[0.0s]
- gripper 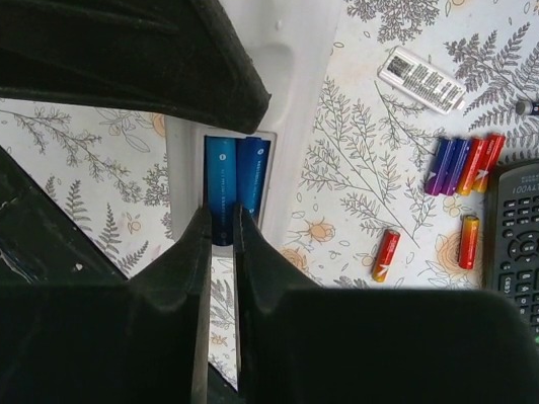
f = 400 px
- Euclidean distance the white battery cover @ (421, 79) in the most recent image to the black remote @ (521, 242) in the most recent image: 0.141 meters
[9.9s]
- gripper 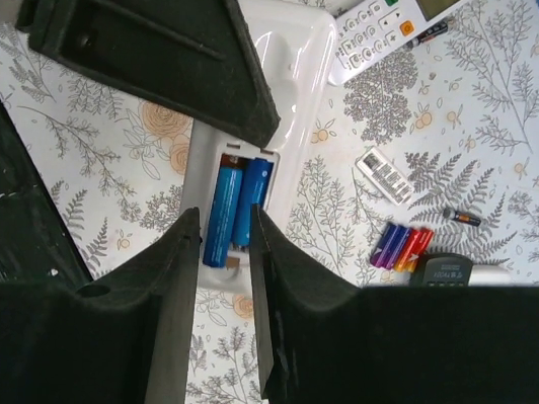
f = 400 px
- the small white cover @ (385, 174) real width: 0.024 meters
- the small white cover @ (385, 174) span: 0.058 meters
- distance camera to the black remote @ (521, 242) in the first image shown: 0.284 meters
